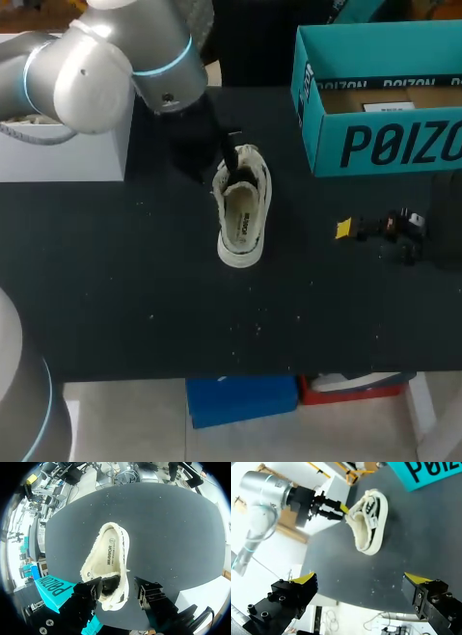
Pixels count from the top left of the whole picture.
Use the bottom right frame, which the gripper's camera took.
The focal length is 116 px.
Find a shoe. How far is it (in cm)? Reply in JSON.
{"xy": [369, 522], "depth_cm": 35.0}
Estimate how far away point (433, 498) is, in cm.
29.6
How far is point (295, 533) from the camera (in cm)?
137.6
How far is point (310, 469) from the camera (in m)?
1.88
